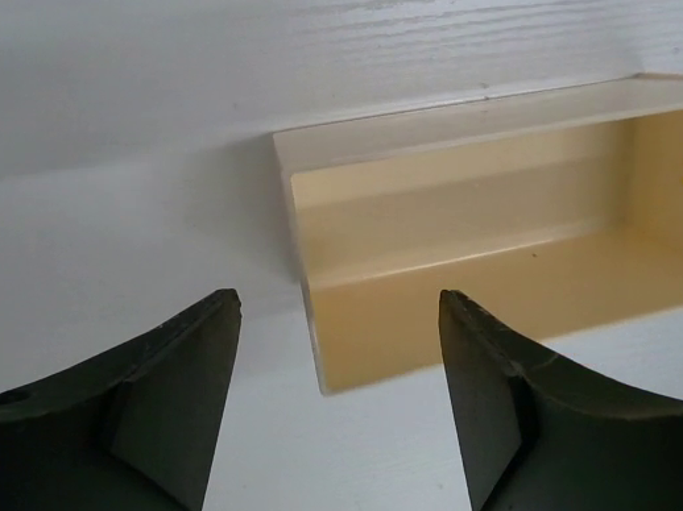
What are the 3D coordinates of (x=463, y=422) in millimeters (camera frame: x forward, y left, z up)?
(113, -27, -37)

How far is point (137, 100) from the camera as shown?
0.185 m

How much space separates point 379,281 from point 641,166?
12.8 cm

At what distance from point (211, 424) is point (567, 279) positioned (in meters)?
0.151

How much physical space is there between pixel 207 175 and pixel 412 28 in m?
0.096

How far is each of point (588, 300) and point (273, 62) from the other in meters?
0.147

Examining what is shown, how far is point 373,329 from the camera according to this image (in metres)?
0.191

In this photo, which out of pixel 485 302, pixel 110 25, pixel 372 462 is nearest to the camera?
pixel 110 25

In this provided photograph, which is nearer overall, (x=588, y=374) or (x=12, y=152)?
(x=588, y=374)

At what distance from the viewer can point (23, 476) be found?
56mm

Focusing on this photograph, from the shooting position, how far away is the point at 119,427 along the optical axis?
77 mm

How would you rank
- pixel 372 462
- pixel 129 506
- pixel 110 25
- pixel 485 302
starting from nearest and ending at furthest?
pixel 129 506, pixel 110 25, pixel 485 302, pixel 372 462

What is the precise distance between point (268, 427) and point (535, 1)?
0.219 meters

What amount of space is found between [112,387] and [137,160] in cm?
13.2

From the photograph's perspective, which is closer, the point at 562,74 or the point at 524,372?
the point at 524,372

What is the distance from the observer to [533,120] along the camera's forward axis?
15.6 cm

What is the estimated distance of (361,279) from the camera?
22.7 cm

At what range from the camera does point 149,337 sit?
10.6 cm

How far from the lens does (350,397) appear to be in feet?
0.823

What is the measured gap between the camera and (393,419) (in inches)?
10.27

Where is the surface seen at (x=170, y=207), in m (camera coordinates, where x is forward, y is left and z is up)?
(0.201, 0.066, 0.019)

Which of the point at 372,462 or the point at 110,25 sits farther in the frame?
the point at 372,462

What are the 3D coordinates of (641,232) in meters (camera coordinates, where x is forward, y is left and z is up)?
(0.233, -0.139, 0.011)
